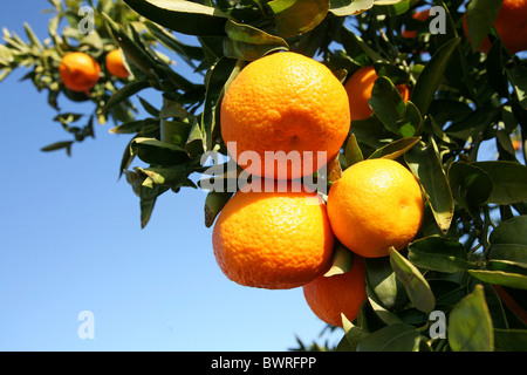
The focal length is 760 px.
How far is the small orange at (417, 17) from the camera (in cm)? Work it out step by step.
Endpoints: (426, 9), (406, 38)
True span ~ 2.9 cm
Apparent span = sqrt((426 - 406)**2 + (38 - 9)**2) = 35 px
Distance = focal length * true span / apparent span = 760 * 2.9 / 35 = 63.0 cm
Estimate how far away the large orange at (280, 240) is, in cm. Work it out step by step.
Endpoints: (211, 240), (334, 240)
True span ~ 6.2 cm
Apparent span = 334 - 211 = 123 px
Distance = focal length * true span / apparent span = 760 * 6.2 / 123 = 38.3 cm
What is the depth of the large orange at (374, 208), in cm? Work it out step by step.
Endpoints: (374, 158), (374, 258)
True span ~ 5.0 cm
Apparent span = 258 - 158 = 100 px
Distance = focal length * true span / apparent span = 760 * 5.0 / 100 = 38.0 cm
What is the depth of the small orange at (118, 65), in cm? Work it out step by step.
Endpoints: (113, 49), (124, 78)
True span ~ 3.5 cm
Apparent span = sqrt((124 - 113)**2 + (78 - 49)**2) = 31 px
Distance = focal length * true span / apparent span = 760 * 3.5 / 31 = 85.8 cm
